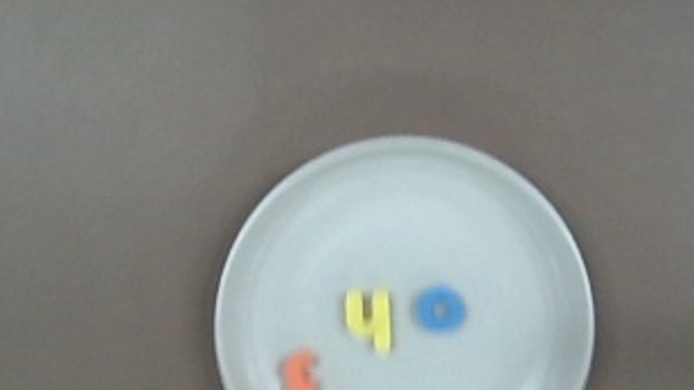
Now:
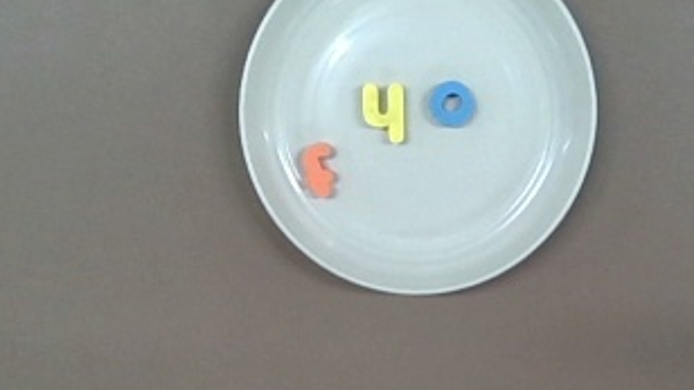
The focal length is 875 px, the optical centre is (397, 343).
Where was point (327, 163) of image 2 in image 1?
[310, 372]
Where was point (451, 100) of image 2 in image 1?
[440, 304]
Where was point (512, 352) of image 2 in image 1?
out of view
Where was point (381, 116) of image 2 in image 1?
[366, 322]
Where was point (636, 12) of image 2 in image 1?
[633, 211]
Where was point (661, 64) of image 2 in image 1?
[660, 263]
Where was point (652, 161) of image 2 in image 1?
[654, 361]
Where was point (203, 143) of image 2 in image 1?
[178, 352]
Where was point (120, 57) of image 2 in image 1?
[89, 267]
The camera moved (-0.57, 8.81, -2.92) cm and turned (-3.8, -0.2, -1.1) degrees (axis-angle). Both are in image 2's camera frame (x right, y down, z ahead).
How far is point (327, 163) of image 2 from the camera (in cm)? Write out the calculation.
In image 1: (310, 372)
Lens distortion: small
With the camera's turn undone = (310, 372) rotated by (3.8, 0.2, 1.1) degrees = (313, 312)
Shift in y = 312 - 163 = 149 px
Pixels from centre = 312 - 343 = -31 px
Depth = (focal length · move down - pixels from centre · move ahead) / shift = (875 · 8.81 - (-31) · (-2.92)) / 149 = (7708.75 - 90.52) / 149 = 7618.23 / 149 = 51.1 cm
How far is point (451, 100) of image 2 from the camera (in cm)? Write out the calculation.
In image 1: (440, 304)
Lens distortion: small
With the camera's turn undone = (440, 304) rotated by (3.8, 0.2, 1.1) degrees = (445, 246)
Shift in y = 246 - 100 = 146 px
Pixels from centre = 246 - 343 = -97 px
Depth = (focal length · move down - pixels from centre · move ahead) / shift = (875 · 8.81 - (-97) · (-2.92)) / 146 = (7708.75 - 283.24) / 146 = 7425.51 / 146 = 50.9 cm
